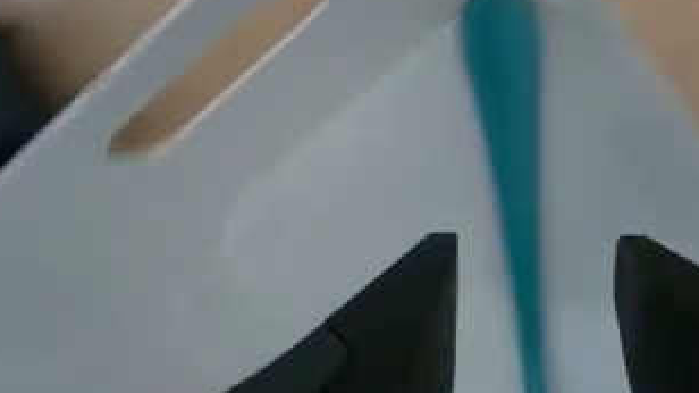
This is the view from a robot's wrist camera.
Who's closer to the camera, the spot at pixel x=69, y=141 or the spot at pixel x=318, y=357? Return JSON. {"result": "spot at pixel x=318, y=357"}
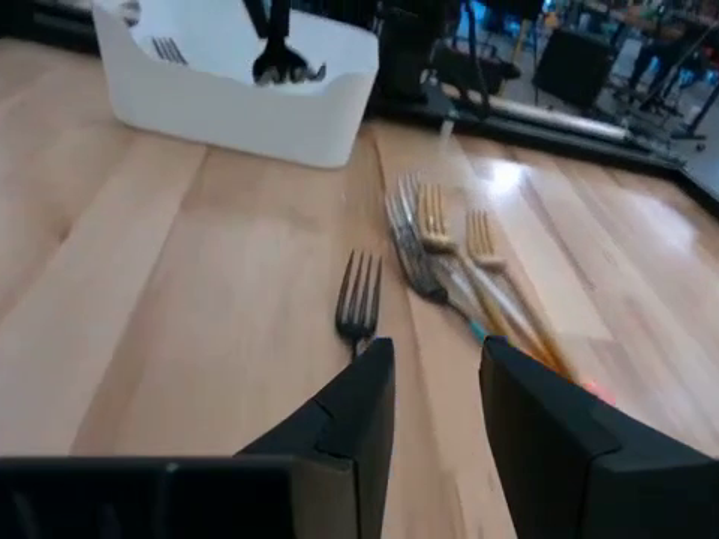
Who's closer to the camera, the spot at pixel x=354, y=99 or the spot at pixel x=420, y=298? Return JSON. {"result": "spot at pixel x=420, y=298"}
